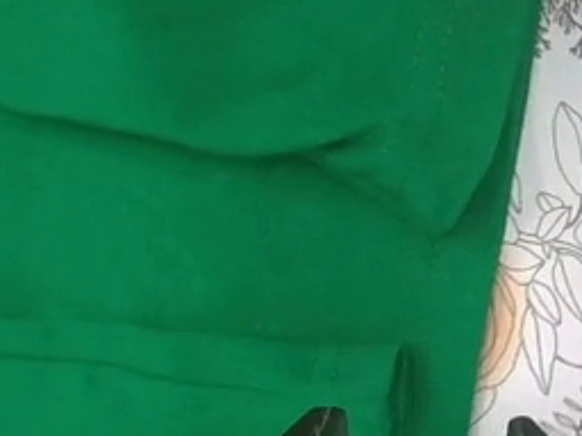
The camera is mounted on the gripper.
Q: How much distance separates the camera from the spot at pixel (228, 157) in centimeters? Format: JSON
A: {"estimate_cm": 21.1}
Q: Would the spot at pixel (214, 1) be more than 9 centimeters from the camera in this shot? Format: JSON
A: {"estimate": true}
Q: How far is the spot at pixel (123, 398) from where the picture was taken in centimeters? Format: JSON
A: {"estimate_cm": 21.2}
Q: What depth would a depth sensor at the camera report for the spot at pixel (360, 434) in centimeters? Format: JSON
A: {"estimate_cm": 19.5}
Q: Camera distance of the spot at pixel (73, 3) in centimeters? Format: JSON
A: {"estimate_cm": 20.5}
